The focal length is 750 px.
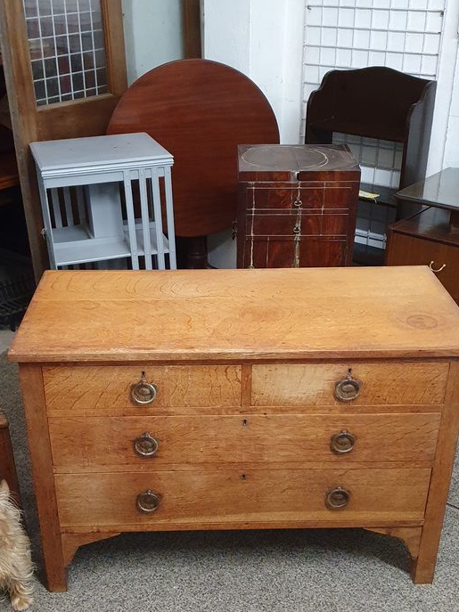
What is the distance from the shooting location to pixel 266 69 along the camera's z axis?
132 inches

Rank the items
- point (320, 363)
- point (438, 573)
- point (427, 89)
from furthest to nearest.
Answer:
1. point (427, 89)
2. point (438, 573)
3. point (320, 363)

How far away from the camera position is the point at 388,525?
192cm

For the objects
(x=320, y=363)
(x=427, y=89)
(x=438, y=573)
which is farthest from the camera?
(x=427, y=89)

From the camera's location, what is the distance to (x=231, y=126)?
10.8 feet

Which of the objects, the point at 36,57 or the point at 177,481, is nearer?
the point at 177,481

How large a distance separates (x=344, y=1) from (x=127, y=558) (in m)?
2.34

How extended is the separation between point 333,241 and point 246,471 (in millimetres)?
1113

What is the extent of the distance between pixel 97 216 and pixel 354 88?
1177 millimetres

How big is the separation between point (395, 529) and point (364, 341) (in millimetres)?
560

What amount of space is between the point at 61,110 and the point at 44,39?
0.27m

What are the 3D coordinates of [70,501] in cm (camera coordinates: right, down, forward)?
(-40, 49, 185)

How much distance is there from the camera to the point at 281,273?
2.07 m

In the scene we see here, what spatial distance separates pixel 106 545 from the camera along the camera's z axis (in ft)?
7.04

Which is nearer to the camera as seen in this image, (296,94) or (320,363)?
(320,363)

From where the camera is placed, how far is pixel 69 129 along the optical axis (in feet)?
10.3

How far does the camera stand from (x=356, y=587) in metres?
2.00

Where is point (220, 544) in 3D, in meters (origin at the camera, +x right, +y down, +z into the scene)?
(-0.03, 0.70, 2.15)

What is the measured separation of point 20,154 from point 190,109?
738mm

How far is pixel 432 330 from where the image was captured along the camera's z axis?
69.6 inches

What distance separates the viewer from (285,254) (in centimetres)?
270

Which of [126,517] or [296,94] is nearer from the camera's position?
[126,517]

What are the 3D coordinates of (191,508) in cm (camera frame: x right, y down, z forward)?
(-10, 52, 188)
